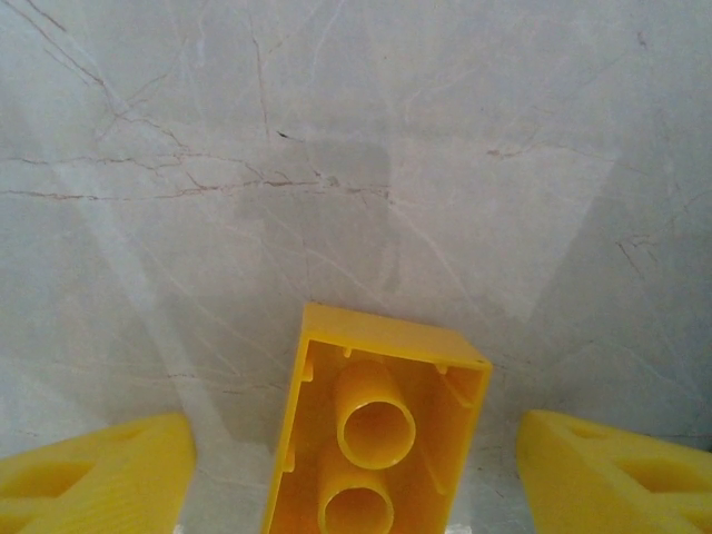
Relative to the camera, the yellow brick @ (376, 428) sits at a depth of 79 millimeters.
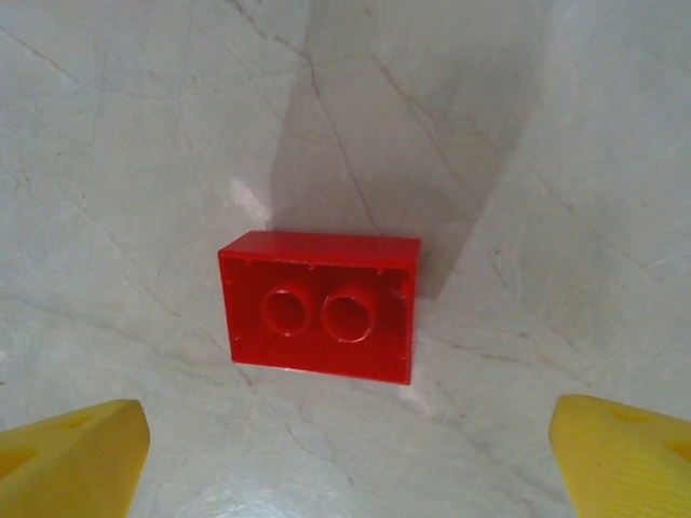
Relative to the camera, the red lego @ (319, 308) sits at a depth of 111 millimeters.
